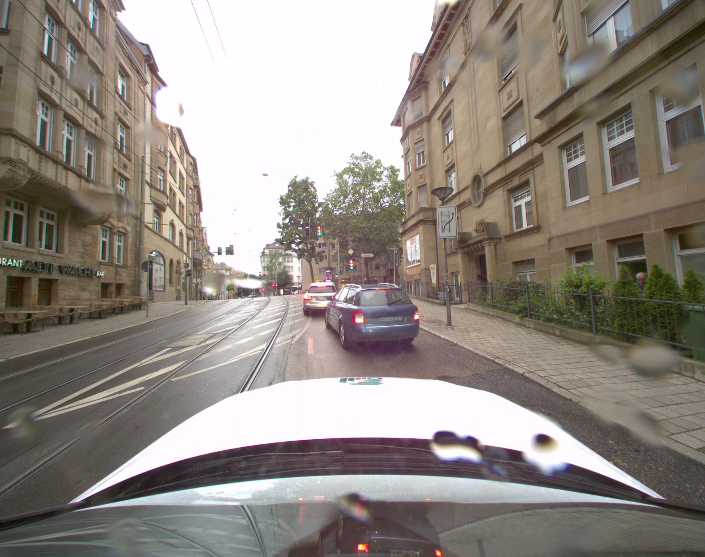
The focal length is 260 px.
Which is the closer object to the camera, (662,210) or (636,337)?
(636,337)

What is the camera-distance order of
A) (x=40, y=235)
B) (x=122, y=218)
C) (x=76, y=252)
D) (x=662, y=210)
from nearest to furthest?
(x=662, y=210)
(x=40, y=235)
(x=76, y=252)
(x=122, y=218)

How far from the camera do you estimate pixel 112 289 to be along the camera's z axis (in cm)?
1545

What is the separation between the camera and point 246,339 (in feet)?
23.7

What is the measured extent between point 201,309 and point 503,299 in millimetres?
18055

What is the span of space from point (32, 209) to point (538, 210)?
794 inches

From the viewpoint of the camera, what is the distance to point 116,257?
16316 millimetres

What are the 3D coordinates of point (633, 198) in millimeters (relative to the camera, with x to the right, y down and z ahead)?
(6607, -1845, 6320)

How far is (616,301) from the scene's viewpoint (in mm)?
5051

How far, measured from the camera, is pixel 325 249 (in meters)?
64.2

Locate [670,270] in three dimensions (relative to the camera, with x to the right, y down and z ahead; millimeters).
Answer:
(6861, -135, 5778)

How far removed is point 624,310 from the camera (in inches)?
193

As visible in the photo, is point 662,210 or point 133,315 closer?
point 662,210

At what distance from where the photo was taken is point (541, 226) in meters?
9.96

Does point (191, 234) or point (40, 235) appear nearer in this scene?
point (40, 235)

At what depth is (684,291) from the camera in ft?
15.6

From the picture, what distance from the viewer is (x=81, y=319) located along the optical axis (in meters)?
12.3

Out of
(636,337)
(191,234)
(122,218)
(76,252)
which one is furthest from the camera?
(191,234)

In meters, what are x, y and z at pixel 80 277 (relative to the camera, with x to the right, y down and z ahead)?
(-13.62, 0.05, 12.97)

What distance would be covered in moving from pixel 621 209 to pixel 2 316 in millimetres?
18923

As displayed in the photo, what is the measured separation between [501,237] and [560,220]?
3856mm

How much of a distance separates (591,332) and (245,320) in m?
11.0

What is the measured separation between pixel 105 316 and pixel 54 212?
5213mm
